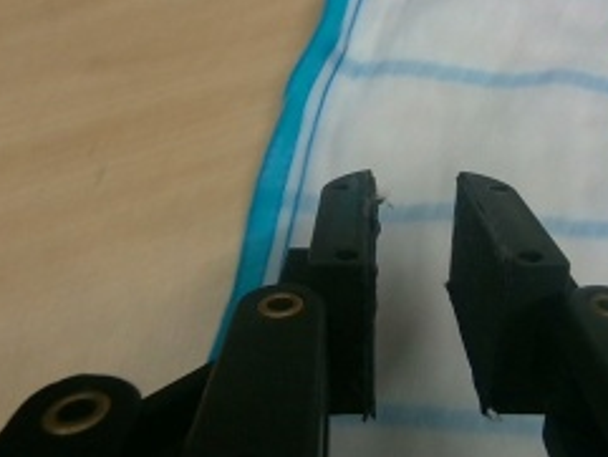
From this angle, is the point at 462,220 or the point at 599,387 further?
the point at 462,220

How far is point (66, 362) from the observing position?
0.126 m

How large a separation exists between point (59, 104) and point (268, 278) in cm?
8.3

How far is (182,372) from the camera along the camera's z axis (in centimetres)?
12.2

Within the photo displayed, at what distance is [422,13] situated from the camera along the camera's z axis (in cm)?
16.8

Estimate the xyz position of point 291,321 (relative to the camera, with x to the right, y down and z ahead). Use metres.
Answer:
(-0.001, 0.012, 0.069)

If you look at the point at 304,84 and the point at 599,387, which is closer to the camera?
the point at 599,387

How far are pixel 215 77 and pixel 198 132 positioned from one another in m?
0.020

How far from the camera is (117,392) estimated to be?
0.064 meters

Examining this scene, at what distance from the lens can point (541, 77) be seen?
0.497 feet

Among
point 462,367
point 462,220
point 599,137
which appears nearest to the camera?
point 462,220

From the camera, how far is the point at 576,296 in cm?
6.9

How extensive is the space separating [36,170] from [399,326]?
10.3 centimetres

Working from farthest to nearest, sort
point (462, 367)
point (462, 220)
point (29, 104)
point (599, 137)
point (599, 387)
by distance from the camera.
point (29, 104) → point (599, 137) → point (462, 367) → point (462, 220) → point (599, 387)

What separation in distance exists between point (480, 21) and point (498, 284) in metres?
0.119

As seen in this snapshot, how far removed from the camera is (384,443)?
0.363ft

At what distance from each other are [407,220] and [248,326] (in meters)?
0.074

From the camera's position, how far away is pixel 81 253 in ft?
0.453

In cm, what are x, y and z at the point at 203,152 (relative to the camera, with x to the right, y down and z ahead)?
(-2.6, -2.0, 14.9)

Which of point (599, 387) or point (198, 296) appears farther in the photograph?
point (198, 296)

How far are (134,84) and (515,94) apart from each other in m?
0.110

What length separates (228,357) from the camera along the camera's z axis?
0.210ft

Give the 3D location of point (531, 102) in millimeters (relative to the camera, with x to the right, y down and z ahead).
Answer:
(64, -36, 148)
